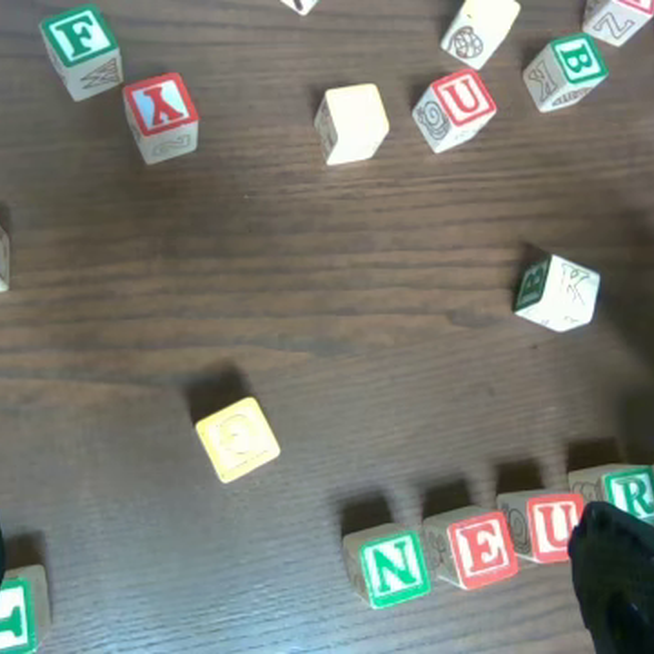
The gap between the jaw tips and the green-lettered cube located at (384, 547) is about 7.7 inches.
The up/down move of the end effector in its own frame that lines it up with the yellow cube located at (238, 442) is 3.7 inches down.
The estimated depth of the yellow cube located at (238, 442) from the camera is 10.6 inches.
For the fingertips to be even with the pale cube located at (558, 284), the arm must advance 8.7 inches.
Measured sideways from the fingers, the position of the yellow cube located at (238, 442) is 0.8 inches left.
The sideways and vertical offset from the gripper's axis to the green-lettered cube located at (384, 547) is 1.9 inches right and 5.4 inches down.
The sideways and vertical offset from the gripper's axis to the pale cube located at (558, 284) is 5.8 inches right and 1.8 inches down.
